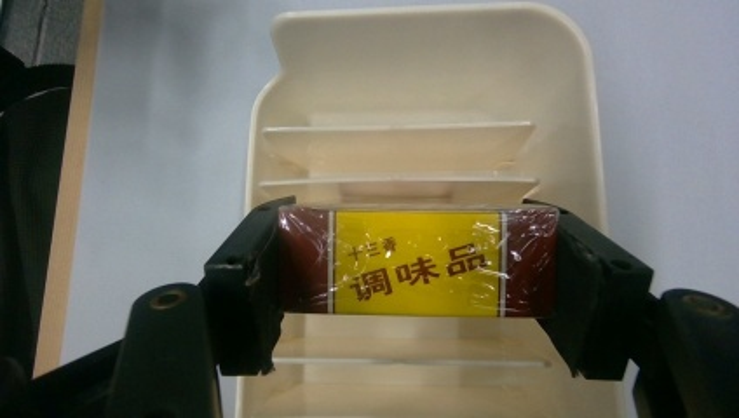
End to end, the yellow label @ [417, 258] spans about four centimetres.
